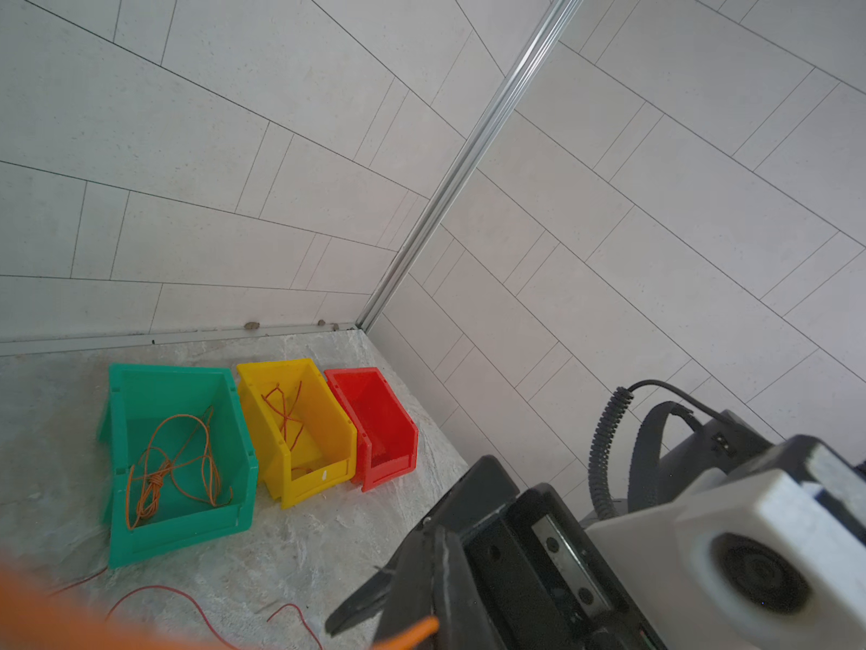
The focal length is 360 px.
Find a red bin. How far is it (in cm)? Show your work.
Pixel: (387, 467)
Endpoints: (363, 368), (391, 479)
Size in pixels = √((391 - 363)² + (479 - 368)²) = 114 px
Real size ≈ 17.9 cm
Distance = focal length · real size / size in pixels = 360 · 17.9 / 114 = 56.5 cm
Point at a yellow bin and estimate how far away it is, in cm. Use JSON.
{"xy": [319, 478], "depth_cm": 47.4}
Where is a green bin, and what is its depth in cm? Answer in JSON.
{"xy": [184, 529], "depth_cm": 35.2}
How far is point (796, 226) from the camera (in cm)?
52.4
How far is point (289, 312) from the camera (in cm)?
72.1
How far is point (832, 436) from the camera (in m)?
0.523
